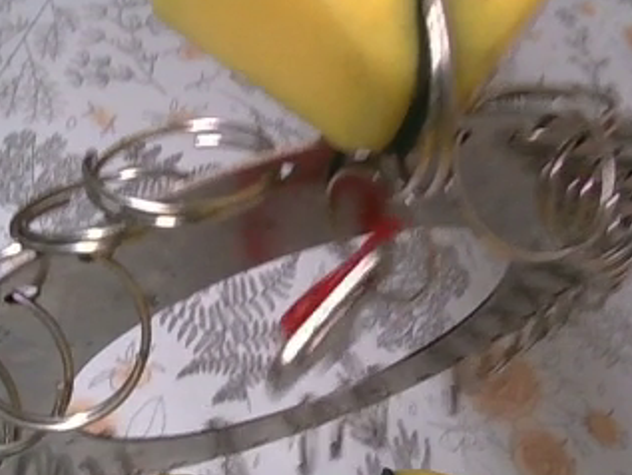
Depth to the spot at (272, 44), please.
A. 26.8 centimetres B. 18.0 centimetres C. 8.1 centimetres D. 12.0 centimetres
C
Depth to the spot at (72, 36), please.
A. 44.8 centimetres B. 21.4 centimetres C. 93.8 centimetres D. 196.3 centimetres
A
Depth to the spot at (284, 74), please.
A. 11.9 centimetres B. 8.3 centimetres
B
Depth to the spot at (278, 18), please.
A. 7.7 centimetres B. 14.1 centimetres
A
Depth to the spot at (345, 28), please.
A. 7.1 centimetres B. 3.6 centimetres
A
